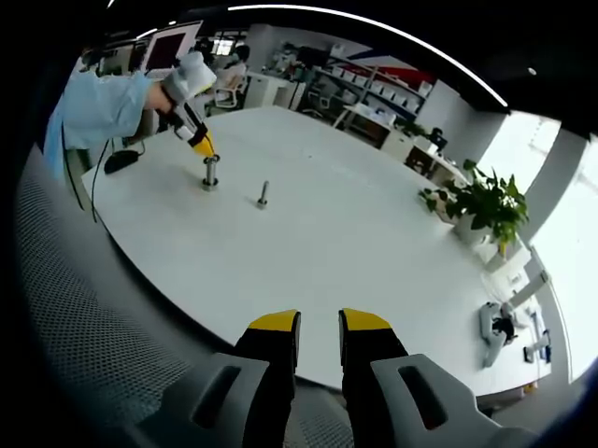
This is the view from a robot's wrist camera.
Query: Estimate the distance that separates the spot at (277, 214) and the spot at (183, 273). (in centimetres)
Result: 21.5 centimetres.
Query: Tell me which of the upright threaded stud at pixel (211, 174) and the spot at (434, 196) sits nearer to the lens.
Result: The upright threaded stud at pixel (211, 174).
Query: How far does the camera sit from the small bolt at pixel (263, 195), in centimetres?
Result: 37.4 centimetres.
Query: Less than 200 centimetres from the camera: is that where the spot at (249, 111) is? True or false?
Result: True.
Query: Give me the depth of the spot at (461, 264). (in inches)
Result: 20.3 inches.
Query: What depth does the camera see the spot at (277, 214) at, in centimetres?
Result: 39.0 centimetres.
